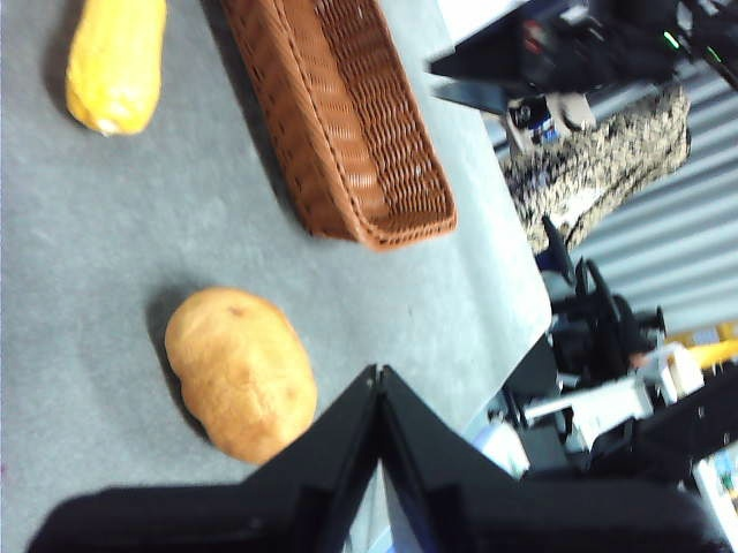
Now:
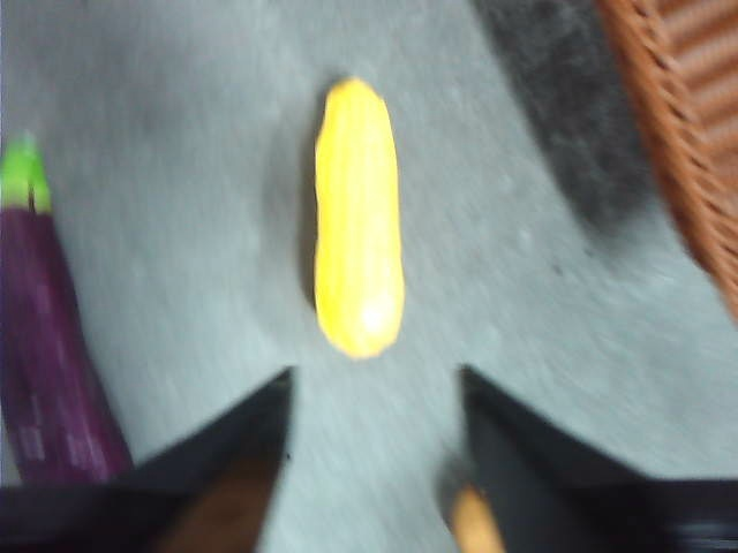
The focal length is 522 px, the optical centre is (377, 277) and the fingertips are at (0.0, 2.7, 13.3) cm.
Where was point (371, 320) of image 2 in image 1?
[131, 90]
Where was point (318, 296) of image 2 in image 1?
[76, 57]
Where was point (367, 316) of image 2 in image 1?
[127, 84]
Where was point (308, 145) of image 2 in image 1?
out of view
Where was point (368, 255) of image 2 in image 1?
[137, 40]
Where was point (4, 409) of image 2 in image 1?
out of view
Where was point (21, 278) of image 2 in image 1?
out of view
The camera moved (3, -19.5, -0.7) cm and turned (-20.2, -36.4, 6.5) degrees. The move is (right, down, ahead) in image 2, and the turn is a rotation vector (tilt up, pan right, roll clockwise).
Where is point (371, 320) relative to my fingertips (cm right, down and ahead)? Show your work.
Match in image 1: (131, 90)
Lens distortion: small
With the camera's turn undone = (131, 90) rotated by (20.2, 36.4, -6.5) degrees = (438, -113)
Disparity in y = -113 - 320 = -433 px
Pixels from centre = -113 - 277 = -390 px
Depth = (focal length * move down - pixels from centre * move ahead) / disparity = (522 * (-19.5) - (-390) * (-0.7)) / (-433) = (-10179 - 273) / (-433) = -10452 / (-433) = 24.1 cm
Right of the camera = (x - centre x) * depth / focal length = (371 - 377) * 24.1 / 522 = -0.3 cm
Down from the camera = (y - centre y) * depth / focal length = (320 - 277) * 24.1 / 522 = 2.0 cm
Offset = (right, down, depth) - fingertips = (-0.3, 2.0, 24.1) - (0.0, 2.7, 13.3) = (-0.3, -0.7, 10.8) cm
Would closing now pinch that exact spot? no
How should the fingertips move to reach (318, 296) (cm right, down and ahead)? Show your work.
Match in image 1: (76, 57)
Lens distortion: small
With the camera's turn undone = (76, 57) rotated by (20.2, 36.4, -6.5) degrees = (382, -127)
Disparity in y = -127 - 296 = -423 px
Pixels from centre = -127 - 277 = -404 px
Depth = (focal length * move down - pixels from centre * move ahead) / disparity = (522 * (-19.5) - (-404) * (-0.7)) / (-423) = (-10179 - 282.8) / (-423) = -10461.8 / (-423) = 24.7 cm
Right of the camera = (x - centre x) * depth / focal length = (318 - 377) * 24.7 / 522 = -2.8 cm
Down from the camera = (y - centre y) * depth / focal length = (296 - 277) * 24.7 / 522 = 0.9 cm
Offset = (right, down, depth) - fingertips = (-2.8, 0.9, 24.7) - (0.0, 2.7, 13.3) = (-2.8, -1.8, 11.4) cm
Would closing now pinch that exact spot? no
